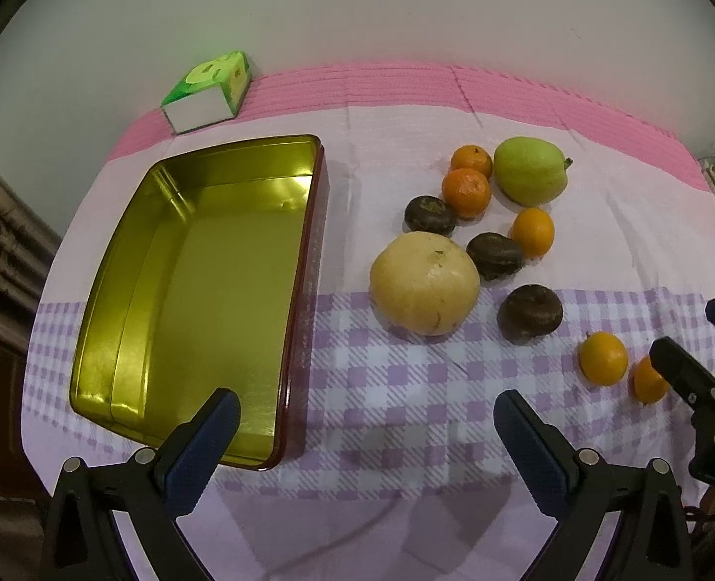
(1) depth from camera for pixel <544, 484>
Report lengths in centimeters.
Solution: ~6.1 cm
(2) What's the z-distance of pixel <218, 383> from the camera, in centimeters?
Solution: ~18.4 cm
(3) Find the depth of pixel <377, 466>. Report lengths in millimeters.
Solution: ~157 mm
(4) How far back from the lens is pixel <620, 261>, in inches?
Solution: ~8.2 in
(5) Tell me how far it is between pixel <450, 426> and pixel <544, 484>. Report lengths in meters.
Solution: ~0.108 m
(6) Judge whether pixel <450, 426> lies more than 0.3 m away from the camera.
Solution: Nope
